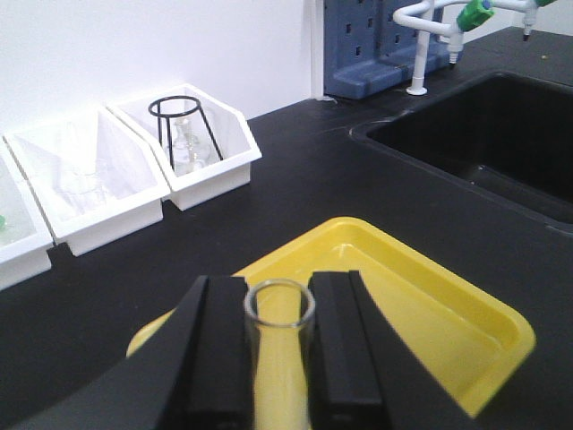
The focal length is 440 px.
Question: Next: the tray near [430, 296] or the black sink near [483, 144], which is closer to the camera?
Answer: the tray

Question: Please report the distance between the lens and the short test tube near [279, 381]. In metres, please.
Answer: 0.103 metres

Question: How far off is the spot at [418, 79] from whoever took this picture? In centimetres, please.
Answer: 100.9 centimetres

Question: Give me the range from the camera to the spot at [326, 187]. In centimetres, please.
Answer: 72.5 centimetres

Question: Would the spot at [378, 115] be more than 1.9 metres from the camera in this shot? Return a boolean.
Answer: false

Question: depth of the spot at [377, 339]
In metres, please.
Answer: 0.095 metres

